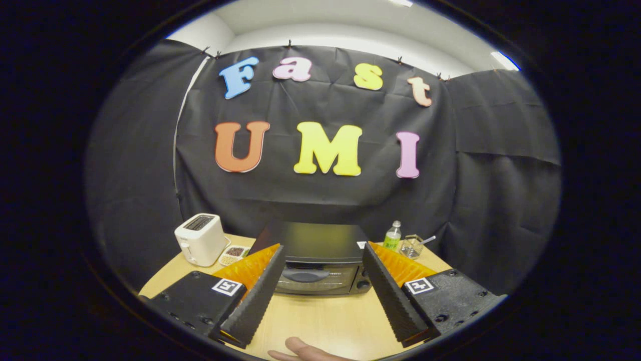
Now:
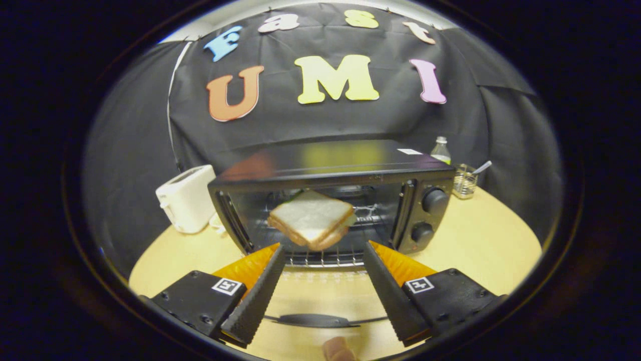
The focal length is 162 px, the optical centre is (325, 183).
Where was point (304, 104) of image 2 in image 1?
[298, 173]
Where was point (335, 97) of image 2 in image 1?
[324, 171]
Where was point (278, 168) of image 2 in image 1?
[288, 254]
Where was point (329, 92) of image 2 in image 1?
[320, 164]
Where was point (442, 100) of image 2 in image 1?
[415, 174]
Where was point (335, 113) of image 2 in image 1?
[322, 184]
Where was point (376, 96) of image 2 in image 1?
[358, 172]
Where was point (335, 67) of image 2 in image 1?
[330, 139]
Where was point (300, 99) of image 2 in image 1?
[296, 168]
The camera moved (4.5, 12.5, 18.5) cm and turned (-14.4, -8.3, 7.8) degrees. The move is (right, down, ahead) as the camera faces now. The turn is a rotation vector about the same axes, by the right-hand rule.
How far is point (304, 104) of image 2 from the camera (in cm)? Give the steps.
In image 1: (298, 173)
Lens distortion: too large to triangulate
Depth ≈ 58.0 cm
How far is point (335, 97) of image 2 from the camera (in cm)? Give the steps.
In image 1: (324, 171)
Lens distortion: too large to triangulate
Depth ≈ 56.9 cm
